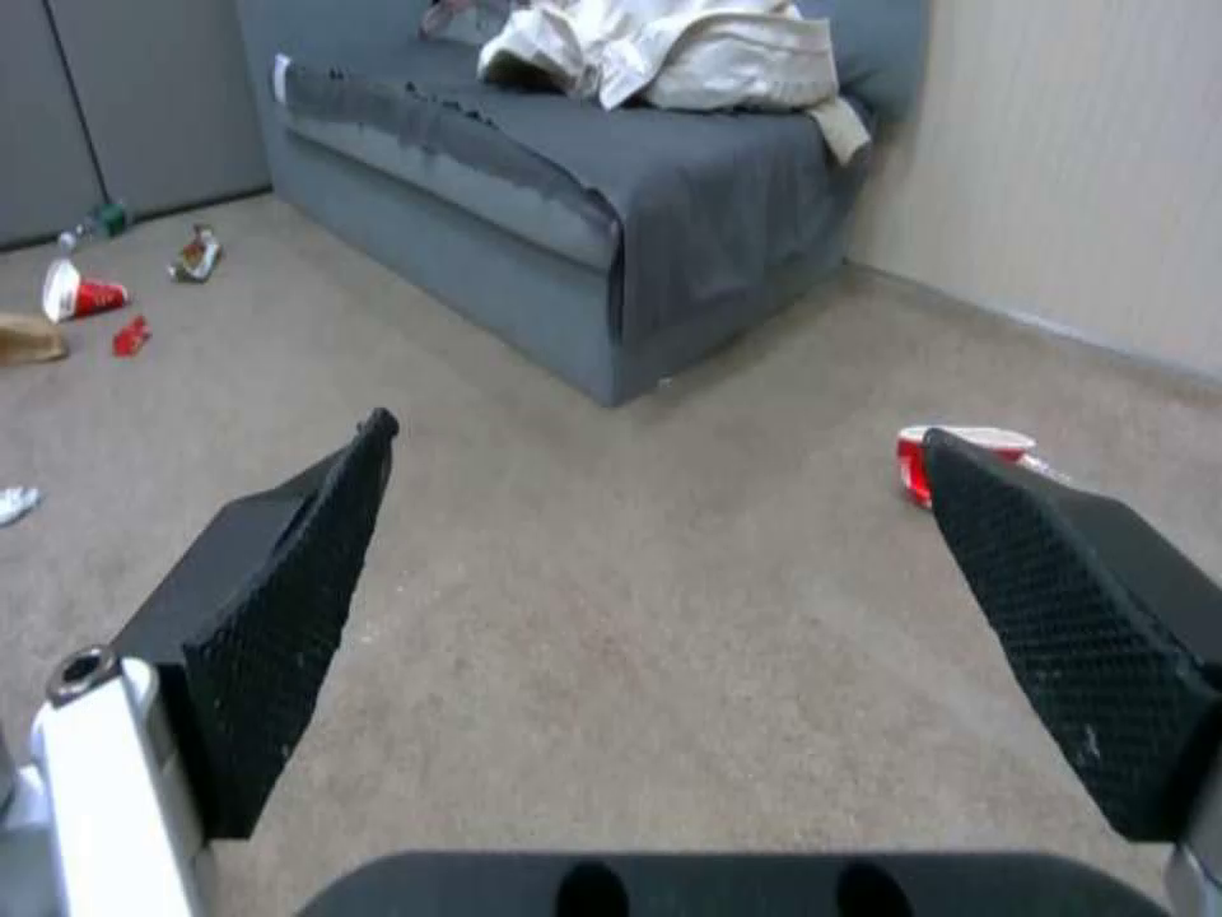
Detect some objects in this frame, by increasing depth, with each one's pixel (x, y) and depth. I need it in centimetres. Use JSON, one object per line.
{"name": "white crumpled paper", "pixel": [15, 502], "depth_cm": 79.5}
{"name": "gray sofa", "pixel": [618, 251], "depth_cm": 79.7}
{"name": "gray blanket", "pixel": [707, 206], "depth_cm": 88.0}
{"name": "white cloth", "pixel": [700, 55], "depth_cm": 98.7}
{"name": "brown paper bag", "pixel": [23, 338], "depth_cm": 106.1}
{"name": "red crumpled wrapper", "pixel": [129, 340], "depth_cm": 110.4}
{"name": "red paper cup", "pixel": [66, 296], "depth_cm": 116.2}
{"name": "crumpled snack wrapper", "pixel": [196, 261], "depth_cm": 133.7}
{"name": "green plastic bottle", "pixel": [110, 219], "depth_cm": 148.1}

